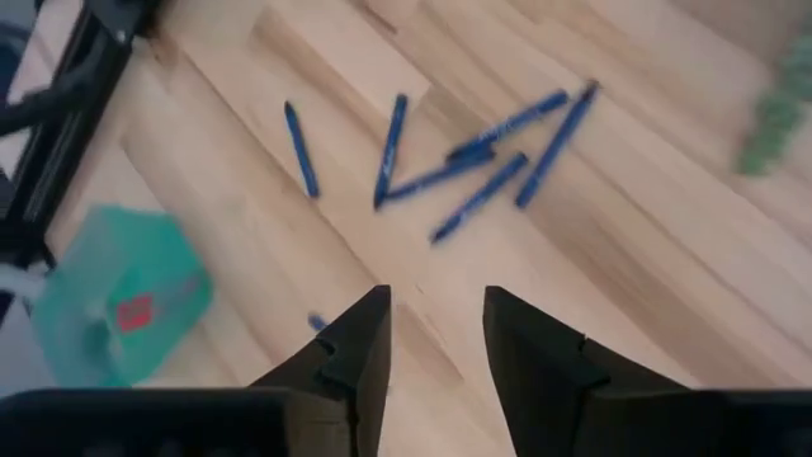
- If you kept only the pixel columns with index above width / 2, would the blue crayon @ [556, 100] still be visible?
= yes
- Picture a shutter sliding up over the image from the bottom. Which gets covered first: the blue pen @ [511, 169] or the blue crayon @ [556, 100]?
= the blue pen
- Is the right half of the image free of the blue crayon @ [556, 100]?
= no
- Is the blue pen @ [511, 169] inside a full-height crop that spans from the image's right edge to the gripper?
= yes
